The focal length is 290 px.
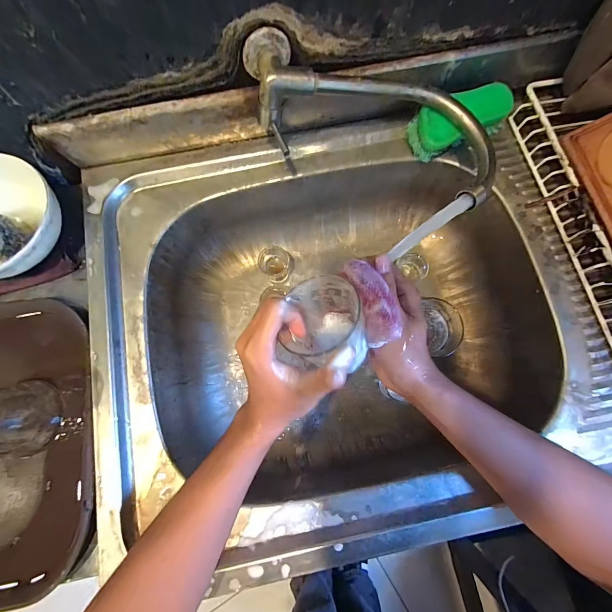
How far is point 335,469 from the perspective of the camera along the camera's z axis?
39.2cm

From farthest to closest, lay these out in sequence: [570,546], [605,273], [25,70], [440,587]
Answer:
1. [440,587]
2. [605,273]
3. [25,70]
4. [570,546]

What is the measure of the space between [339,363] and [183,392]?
10.13 inches

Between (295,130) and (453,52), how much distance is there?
0.632 feet

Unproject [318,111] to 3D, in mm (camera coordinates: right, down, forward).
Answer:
(15, -239, 360)

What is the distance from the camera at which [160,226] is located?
1.225 ft

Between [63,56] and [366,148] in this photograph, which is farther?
[366,148]

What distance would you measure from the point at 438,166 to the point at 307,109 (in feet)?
0.61

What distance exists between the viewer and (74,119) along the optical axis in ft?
1.04

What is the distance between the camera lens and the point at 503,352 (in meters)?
0.41

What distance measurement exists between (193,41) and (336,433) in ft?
1.58

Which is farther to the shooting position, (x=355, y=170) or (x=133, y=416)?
(x=355, y=170)

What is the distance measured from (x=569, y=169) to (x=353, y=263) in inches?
12.22

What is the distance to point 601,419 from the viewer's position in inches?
12.13

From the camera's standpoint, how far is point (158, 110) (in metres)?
0.32

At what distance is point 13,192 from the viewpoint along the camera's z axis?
353 mm

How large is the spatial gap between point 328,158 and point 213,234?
0.646 ft

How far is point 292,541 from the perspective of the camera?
292 mm

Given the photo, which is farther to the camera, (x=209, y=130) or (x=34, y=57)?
(x=209, y=130)

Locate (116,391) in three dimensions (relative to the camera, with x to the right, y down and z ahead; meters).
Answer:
(-0.204, 0.092, 0.316)

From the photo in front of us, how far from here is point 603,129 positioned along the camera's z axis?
32.1 centimetres

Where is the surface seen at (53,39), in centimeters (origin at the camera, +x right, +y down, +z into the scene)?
(-21.8, -23.0, 25.3)

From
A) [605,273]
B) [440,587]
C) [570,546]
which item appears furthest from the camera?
[440,587]
